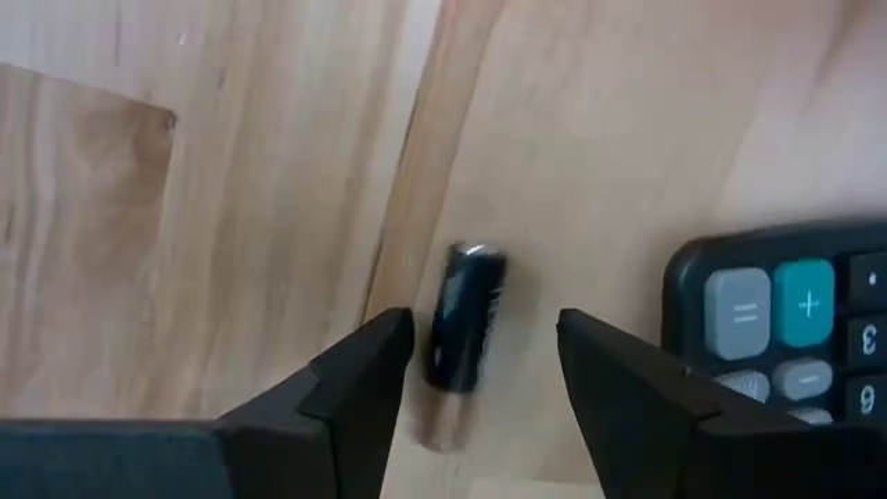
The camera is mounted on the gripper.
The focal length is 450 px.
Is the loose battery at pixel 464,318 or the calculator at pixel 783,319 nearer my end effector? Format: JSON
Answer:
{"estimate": "loose battery"}
